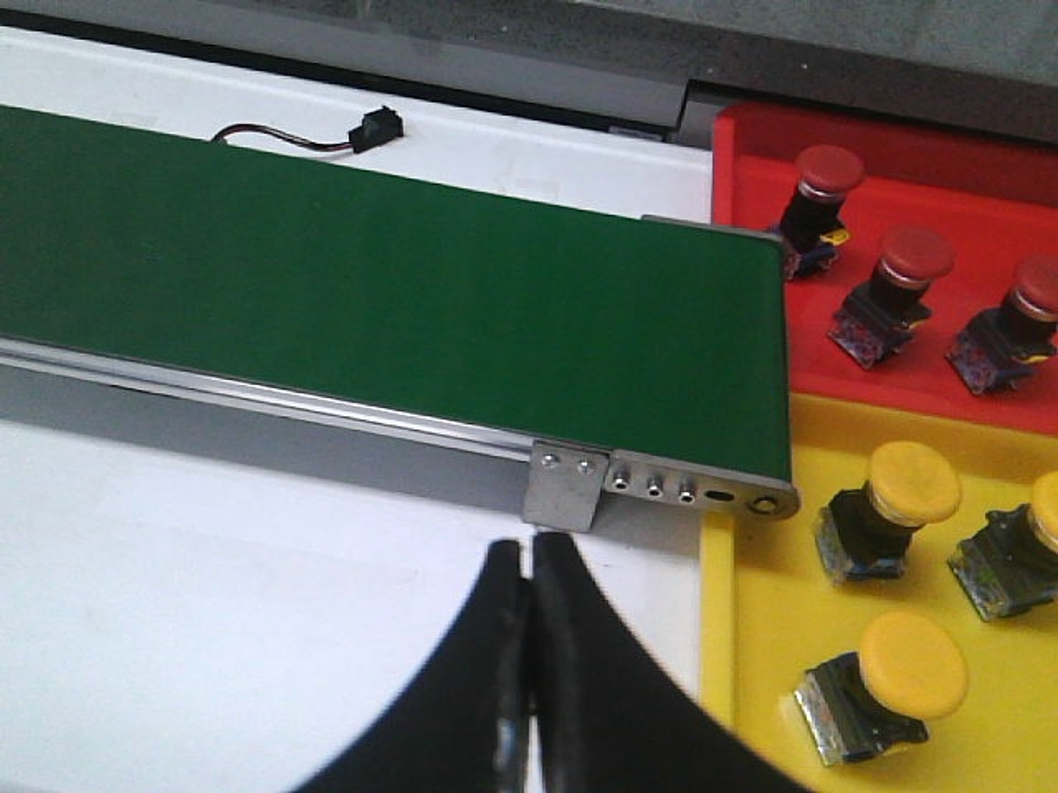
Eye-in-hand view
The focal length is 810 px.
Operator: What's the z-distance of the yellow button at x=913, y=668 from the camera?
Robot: Estimated at 28.7cm.
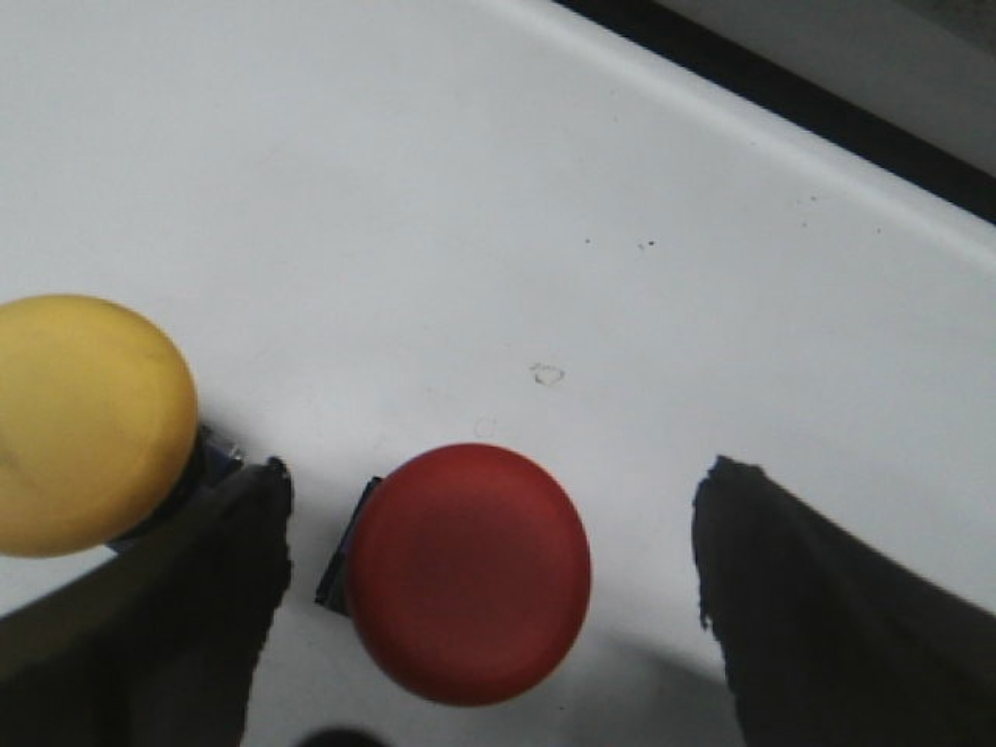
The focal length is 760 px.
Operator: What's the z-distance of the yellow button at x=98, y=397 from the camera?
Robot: Estimated at 11.2cm.
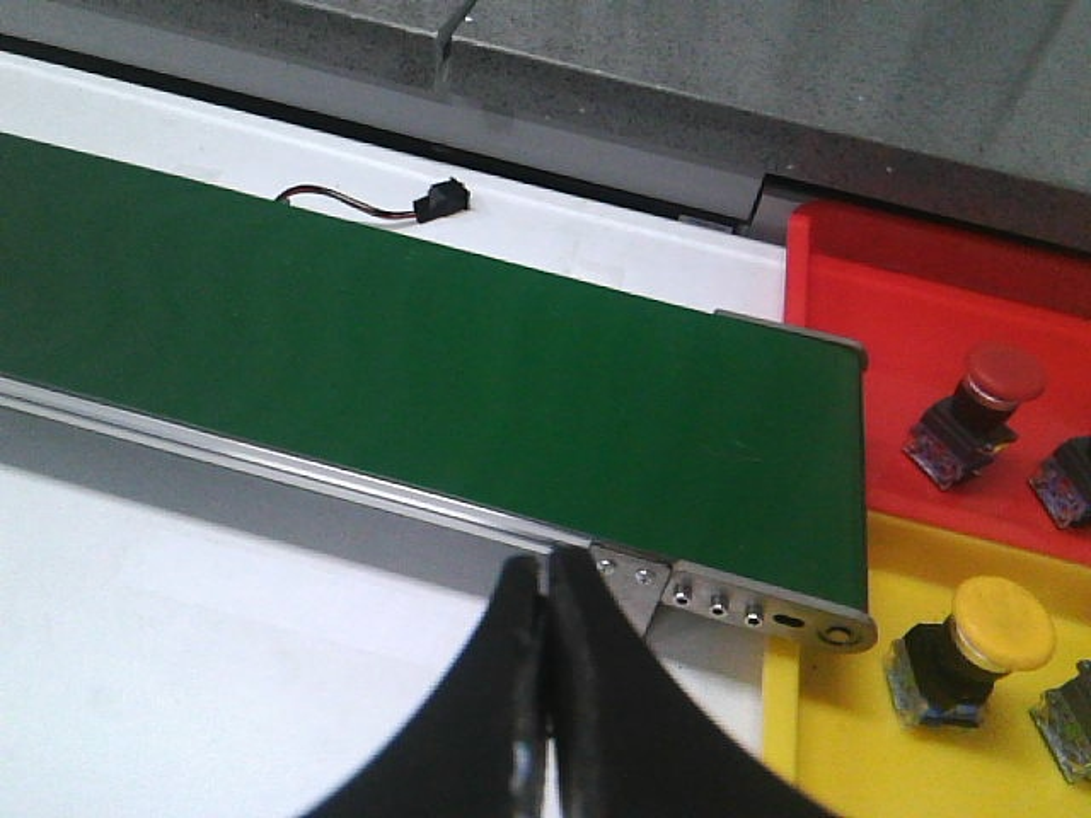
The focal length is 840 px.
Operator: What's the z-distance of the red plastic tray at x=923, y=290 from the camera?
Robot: Estimated at 57.0cm.
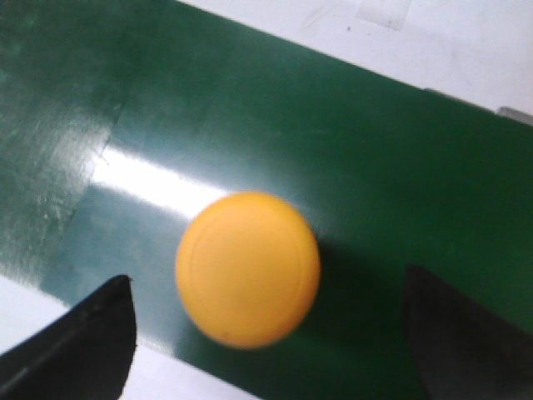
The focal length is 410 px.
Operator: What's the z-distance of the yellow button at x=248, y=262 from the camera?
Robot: Estimated at 11.9cm.
